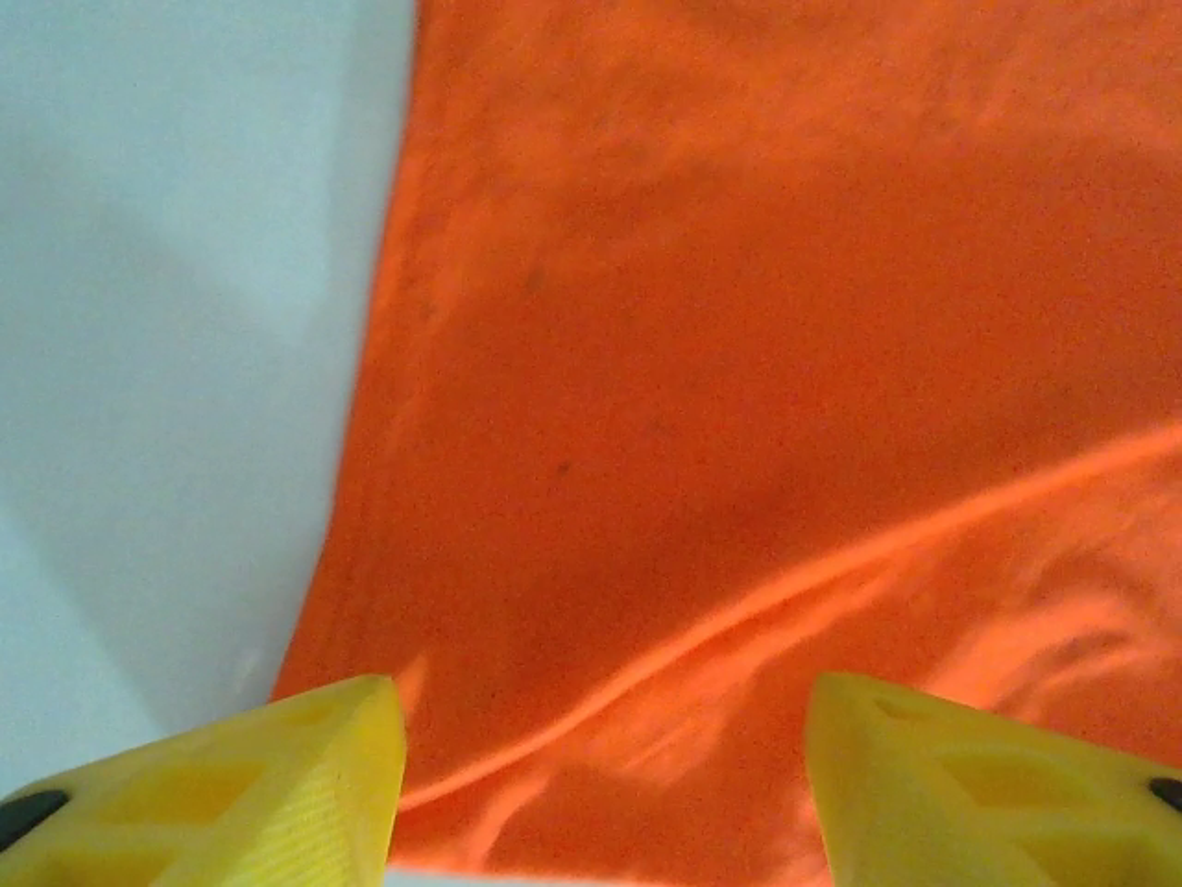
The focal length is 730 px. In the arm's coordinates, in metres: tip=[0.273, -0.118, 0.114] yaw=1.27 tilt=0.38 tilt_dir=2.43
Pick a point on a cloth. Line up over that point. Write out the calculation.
Cloth: pixel (739, 370)
Spot straight below the gripper: (547, 545)
Gap right in the picture ≈ 0.051 m
Gap up in the picture ≈ 0.043 m
Picture right, in the arm's axes = (cos(yaw), sin(yaw)) = (cos(1.27), sin(1.27)) = (0.296, 0.955)
Picture up, in the arm's axes = (-sin(yaw), cos(yaw)) = (-0.955, 0.296)
Move = gap right × picture right + gap up × picture up = 0.051 × (0.296, 0.955) + 0.043 × (-0.955, 0.296) = (-0.026, 0.061) m
Target = tip + move = (0.273, -0.118) + (-0.026, 0.061) = (0.247, -0.057) m
Distance to move = √((-0.026)² + 0.061²) = 0.066 m
Lined up to begin with (within 0.02 m)? 0.066 ≥ 0.02, so no
